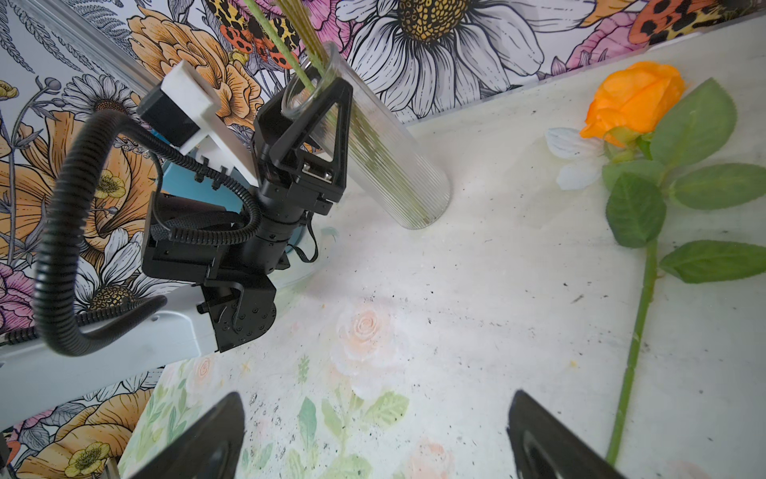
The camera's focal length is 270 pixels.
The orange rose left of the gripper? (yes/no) No.
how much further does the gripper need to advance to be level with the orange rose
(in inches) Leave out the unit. 7.6
